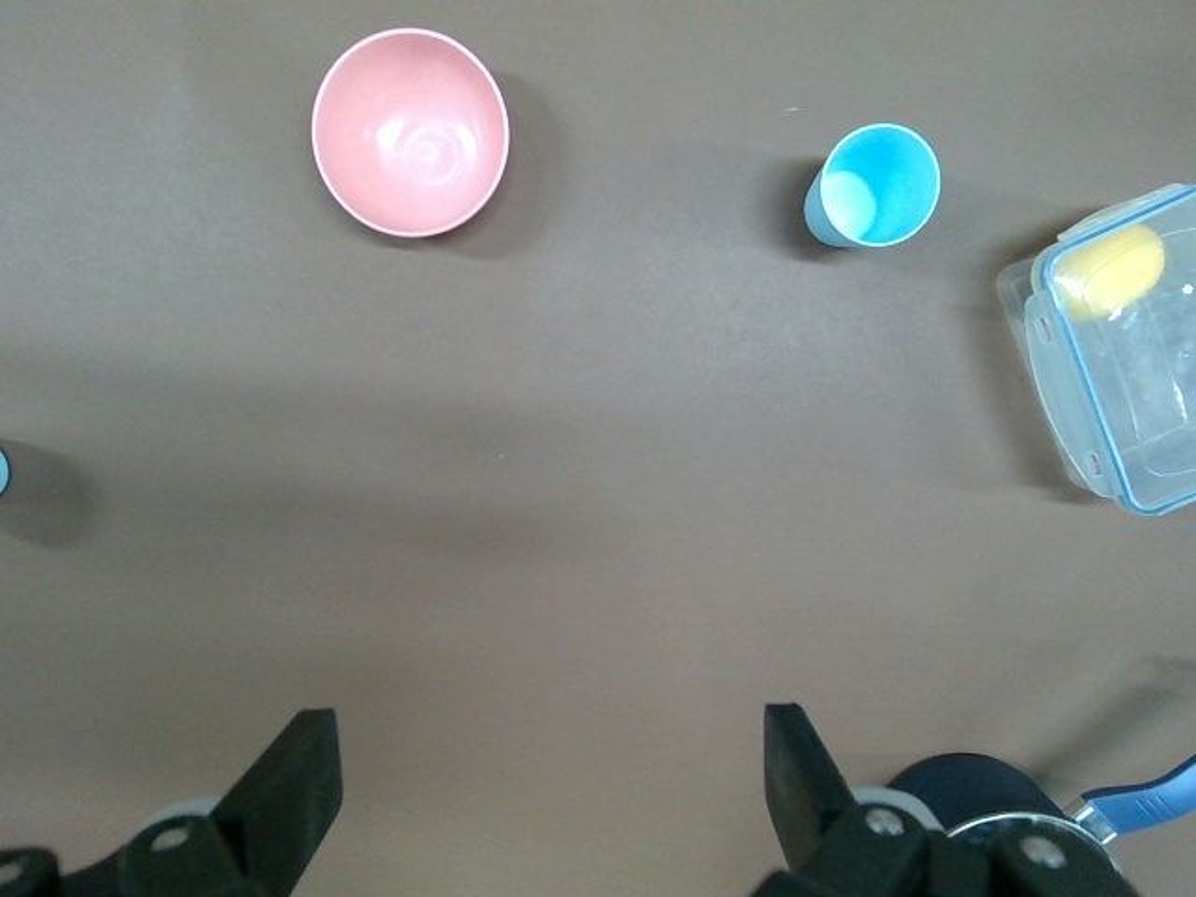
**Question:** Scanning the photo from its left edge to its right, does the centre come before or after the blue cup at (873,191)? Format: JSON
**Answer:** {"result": "before"}

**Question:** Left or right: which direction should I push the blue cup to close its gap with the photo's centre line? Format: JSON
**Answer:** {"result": "left"}

